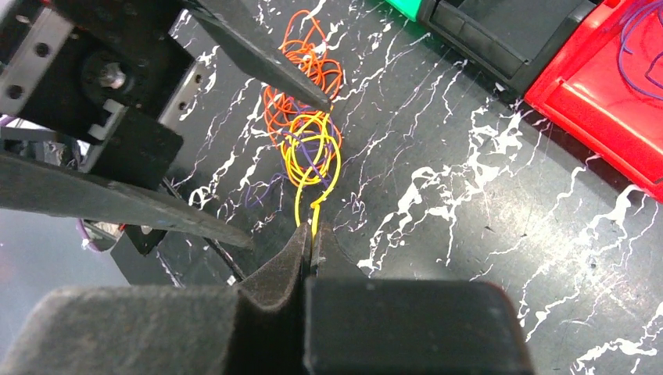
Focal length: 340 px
Prompt: What is the distance between the camera and the spot at pixel (408, 126) (millimetres)? Format: JSON
Response: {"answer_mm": 330}

Prompt: Work out how far the spot at pixel (170, 131) is from the camera's viewpoint. (Unit: millimetres) Format: JSON
Response: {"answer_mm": 200}

Prompt: What's the additional depth of the spot at pixel (166, 245) compared with the spot at pixel (287, 231) (millimetres)? Format: JSON
Response: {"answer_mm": 64}

Prompt: Estimate the distance from the camera to the spot at pixel (327, 151). (Unit: millimetres) Format: JSON
Response: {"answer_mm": 357}

Prompt: What's the 3D distance the spot at pixel (287, 231) to the spot at pixel (408, 126) (millimetres)? Format: JSON
Response: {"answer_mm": 166}

Prompt: Tell me the distance from the camera to the spot at pixel (248, 176). (Unit: millimetres) Format: JSON
Response: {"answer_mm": 393}

Prompt: What's the distance to the spot at pixel (82, 101) from the camera position (millimetres)? Format: JSON
Response: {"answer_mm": 162}

